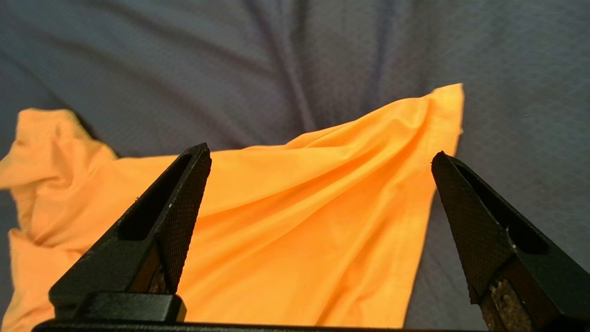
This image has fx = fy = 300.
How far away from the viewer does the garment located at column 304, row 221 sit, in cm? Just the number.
28.4
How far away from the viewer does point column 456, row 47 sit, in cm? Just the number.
24.4
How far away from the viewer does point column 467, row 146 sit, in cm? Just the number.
24.4
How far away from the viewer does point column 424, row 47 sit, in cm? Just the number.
25.0
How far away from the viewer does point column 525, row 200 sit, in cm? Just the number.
23.5
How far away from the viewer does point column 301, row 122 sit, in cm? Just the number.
27.9
